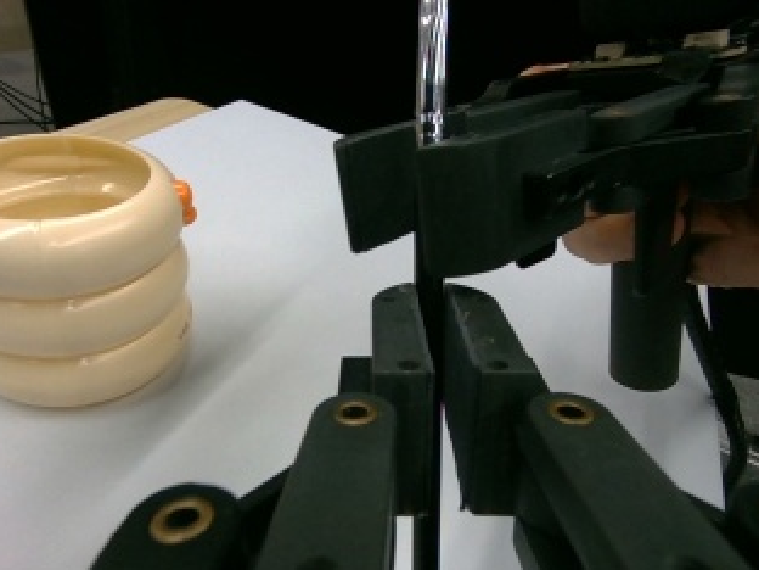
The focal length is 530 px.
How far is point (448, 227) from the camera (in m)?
0.09
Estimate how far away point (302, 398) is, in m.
0.28
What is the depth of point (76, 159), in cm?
25.4
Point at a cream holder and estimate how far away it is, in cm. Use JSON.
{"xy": [69, 203], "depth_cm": 25.7}
